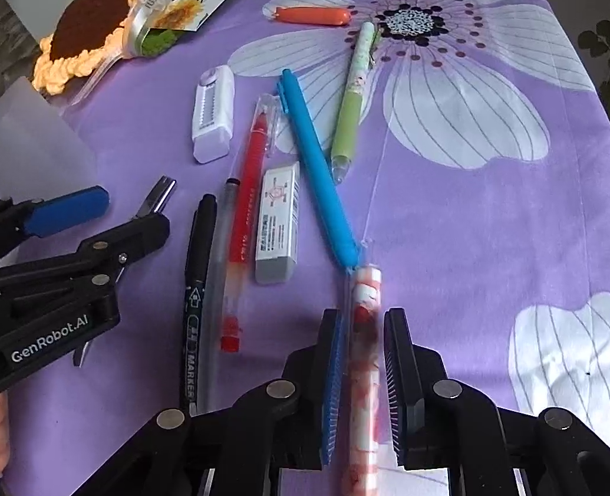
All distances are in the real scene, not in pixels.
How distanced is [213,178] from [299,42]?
4.74 inches

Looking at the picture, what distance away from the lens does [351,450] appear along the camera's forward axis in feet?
0.380

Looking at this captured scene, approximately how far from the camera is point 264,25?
0.835ft

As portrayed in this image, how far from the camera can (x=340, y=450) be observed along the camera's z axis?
0.397 ft

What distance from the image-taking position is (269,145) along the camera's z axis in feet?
0.621

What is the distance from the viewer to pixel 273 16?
0.841 ft

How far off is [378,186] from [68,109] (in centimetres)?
36.8

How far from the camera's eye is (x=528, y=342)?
11.2cm

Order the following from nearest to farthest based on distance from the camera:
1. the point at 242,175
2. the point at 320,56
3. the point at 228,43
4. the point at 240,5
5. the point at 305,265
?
the point at 305,265
the point at 242,175
the point at 320,56
the point at 228,43
the point at 240,5

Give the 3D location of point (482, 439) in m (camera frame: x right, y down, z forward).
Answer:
(0.033, 0.039, 0.058)

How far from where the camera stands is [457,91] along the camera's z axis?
0.555ft

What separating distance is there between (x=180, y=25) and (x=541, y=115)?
11.33 inches

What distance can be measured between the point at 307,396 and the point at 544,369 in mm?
90

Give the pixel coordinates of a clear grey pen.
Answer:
(219,271)

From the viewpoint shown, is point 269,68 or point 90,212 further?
point 269,68

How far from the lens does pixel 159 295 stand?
0.177 meters

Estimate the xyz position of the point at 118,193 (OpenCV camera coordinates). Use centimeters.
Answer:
(-12.9, -3.5, 22.3)

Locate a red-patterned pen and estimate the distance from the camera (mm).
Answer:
(363,413), 119 mm

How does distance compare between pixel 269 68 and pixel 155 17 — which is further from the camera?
pixel 155 17
